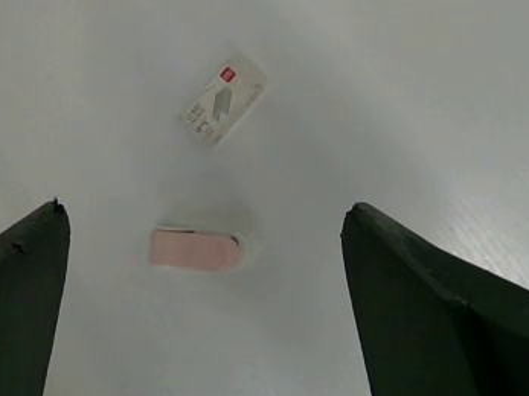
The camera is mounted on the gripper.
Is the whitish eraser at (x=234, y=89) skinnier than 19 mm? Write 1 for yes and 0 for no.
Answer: 0
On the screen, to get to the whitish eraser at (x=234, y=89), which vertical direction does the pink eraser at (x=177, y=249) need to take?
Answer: Up.
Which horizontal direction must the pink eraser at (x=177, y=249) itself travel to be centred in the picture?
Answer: Right.
